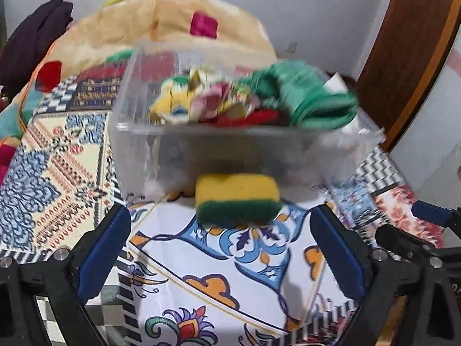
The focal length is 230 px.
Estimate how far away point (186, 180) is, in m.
0.178
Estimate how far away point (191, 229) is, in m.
0.166
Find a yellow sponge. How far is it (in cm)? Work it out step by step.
Location: (236, 197)
Edges: (195, 199), (279, 198)
Size in pixels = sqrt((279 - 195)**2 + (199 - 198)**2) = 84 px
Actual size ~ 6.1 cm
Distance = focal length * actual size / size in pixels = 230 * 6.1 / 84 = 16.7 cm
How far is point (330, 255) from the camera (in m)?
0.082
